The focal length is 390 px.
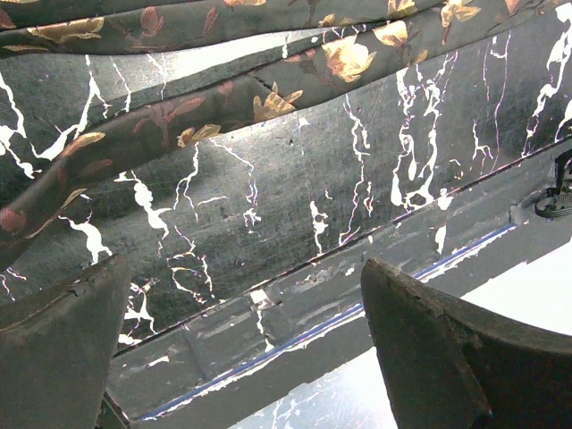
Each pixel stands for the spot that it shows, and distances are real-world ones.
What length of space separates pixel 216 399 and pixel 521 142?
31.2 cm

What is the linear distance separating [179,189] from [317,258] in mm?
115

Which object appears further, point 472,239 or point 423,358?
point 472,239

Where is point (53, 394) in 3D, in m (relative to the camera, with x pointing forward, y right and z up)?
(0.087, -0.056, -0.043)

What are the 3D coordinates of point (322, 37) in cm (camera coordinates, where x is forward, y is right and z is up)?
(20.5, 1.9, 9.3)

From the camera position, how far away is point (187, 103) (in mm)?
176

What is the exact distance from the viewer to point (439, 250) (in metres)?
0.339

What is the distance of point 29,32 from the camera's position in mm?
142

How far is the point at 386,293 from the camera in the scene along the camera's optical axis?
125 mm

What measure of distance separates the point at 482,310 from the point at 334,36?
162mm

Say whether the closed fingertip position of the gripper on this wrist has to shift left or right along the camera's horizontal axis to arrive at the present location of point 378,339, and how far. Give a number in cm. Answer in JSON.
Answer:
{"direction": "right", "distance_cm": 4.7}

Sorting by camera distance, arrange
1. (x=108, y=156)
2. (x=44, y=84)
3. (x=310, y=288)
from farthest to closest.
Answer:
(x=310, y=288), (x=108, y=156), (x=44, y=84)

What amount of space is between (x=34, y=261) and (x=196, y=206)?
86 mm

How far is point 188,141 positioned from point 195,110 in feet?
0.057

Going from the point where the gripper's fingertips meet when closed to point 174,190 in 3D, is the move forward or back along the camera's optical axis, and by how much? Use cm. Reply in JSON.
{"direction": "forward", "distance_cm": 5.3}

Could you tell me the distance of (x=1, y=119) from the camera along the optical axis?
0.151m

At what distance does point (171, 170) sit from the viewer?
0.196m

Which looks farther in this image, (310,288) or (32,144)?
(310,288)

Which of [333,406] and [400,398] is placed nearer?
[400,398]

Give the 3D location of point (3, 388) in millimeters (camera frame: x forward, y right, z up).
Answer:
(68, -54, -33)

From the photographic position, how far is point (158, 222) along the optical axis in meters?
0.205

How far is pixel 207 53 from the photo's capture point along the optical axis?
0.181 metres

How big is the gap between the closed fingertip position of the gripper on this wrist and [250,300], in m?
0.121

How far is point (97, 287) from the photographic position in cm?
11.3

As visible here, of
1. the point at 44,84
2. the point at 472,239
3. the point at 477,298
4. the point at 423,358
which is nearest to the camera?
the point at 423,358

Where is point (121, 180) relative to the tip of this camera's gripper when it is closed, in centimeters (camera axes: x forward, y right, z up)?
(3.7, -6.5, 3.6)

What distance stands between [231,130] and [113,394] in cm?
18.9
